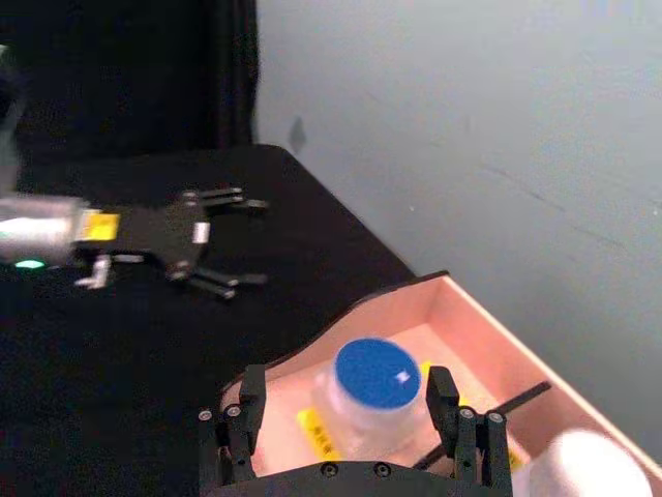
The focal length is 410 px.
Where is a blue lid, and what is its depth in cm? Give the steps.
Location: (378, 373)
Endpoints: (335, 373), (419, 373)
Size in pixels = 419 - 335 = 84 px
Physical size: about 5.0 cm
Depth = focal length * physical size / size in pixels = 410 * 5.0 / 84 = 24.4 cm
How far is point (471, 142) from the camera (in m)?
0.42
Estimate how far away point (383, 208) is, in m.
0.59
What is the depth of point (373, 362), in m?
0.24
